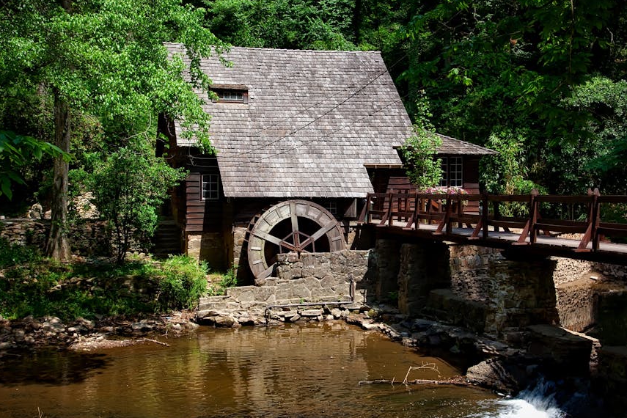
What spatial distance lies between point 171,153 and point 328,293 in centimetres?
816

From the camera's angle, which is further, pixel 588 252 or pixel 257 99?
pixel 257 99

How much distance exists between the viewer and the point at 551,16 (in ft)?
22.7

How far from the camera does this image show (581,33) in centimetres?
727

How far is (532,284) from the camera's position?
1213 centimetres

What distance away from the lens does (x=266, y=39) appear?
29500 millimetres

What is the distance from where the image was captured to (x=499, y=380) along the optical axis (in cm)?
1083

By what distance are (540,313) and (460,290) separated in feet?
11.5

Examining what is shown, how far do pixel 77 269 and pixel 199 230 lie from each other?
13.5 feet

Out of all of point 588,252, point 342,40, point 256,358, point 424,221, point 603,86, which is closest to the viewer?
point 588,252

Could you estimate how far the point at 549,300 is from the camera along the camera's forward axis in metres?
12.3

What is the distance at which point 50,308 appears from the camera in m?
15.2

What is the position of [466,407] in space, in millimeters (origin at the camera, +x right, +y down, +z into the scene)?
(2543, 3289, 9945)

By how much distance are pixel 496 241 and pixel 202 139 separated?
7966mm

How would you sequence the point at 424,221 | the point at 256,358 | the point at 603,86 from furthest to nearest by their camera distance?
the point at 603,86
the point at 424,221
the point at 256,358

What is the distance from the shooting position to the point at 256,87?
69.3ft

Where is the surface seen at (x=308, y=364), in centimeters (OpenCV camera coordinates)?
(-11, 327, 1260)

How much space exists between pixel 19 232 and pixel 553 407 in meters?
15.5

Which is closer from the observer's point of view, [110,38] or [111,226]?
[110,38]

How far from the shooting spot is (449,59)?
27.7m

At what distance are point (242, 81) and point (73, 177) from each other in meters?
6.68

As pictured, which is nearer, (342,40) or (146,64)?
(146,64)

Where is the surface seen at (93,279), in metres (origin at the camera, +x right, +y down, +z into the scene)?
(-6.03, 1.92, 16.29)
